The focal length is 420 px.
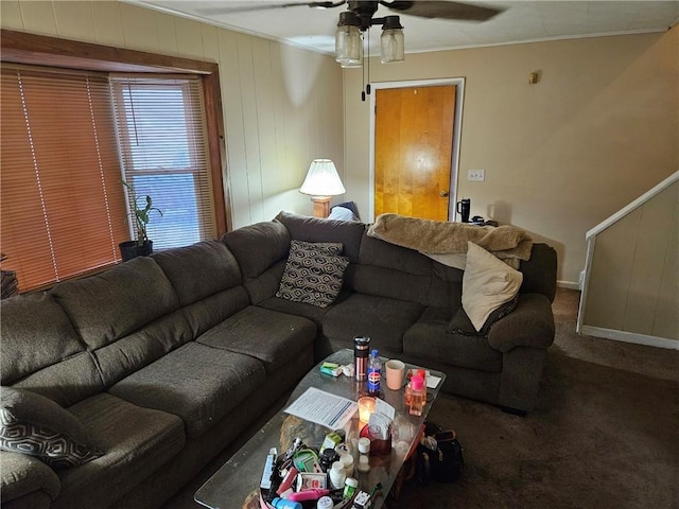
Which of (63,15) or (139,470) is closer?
(139,470)

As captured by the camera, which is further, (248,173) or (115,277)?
(248,173)

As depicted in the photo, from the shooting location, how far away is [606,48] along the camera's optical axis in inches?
144

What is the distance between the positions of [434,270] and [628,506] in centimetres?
163

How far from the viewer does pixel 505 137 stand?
4.21 m

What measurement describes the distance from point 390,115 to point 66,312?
3.68m

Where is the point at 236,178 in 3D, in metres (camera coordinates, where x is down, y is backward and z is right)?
(-0.64, -3.56, -0.87)

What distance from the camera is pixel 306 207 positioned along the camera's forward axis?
4.53 metres

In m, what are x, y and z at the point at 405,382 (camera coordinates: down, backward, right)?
(0.63, -2.07, 0.32)

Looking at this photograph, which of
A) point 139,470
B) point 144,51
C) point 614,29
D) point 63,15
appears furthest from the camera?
point 614,29

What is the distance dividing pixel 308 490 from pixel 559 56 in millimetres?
4113

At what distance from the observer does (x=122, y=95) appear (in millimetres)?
3020

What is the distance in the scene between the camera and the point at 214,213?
11.6 ft

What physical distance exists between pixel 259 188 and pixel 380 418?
2.65 meters

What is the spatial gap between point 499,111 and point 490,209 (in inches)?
38.4

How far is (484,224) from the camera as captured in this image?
164 inches

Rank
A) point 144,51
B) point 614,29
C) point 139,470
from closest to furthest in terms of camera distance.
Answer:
point 139,470 → point 144,51 → point 614,29

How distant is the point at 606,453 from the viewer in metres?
2.12

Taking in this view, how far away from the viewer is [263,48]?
12.0 feet

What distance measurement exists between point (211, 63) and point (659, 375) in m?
3.81

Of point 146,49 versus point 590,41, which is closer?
point 146,49

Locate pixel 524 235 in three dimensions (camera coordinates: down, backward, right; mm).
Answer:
(-120, -2738, 1199)

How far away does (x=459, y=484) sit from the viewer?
195 cm
